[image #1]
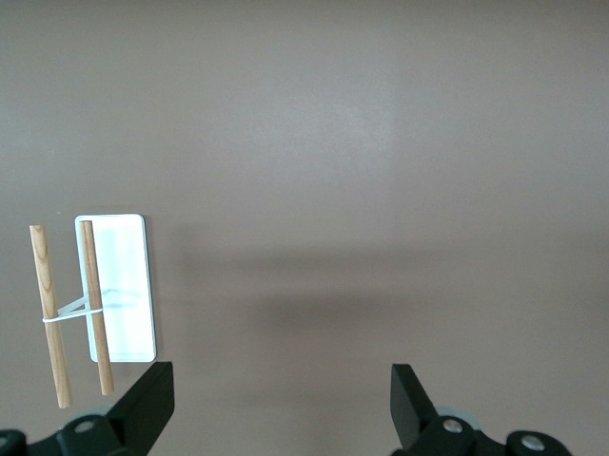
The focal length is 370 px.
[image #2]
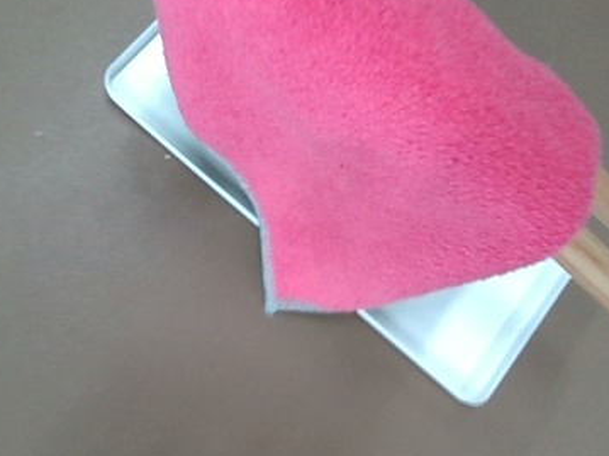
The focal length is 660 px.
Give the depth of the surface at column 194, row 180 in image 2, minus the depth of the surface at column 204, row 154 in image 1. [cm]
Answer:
-24.1 centimetres
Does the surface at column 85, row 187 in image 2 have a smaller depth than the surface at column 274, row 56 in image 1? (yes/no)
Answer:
yes
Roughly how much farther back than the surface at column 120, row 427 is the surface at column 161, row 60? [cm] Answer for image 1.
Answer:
41.6 centimetres
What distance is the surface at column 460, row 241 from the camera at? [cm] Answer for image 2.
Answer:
16.5 centimetres
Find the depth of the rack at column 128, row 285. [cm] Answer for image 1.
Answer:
57.8 centimetres
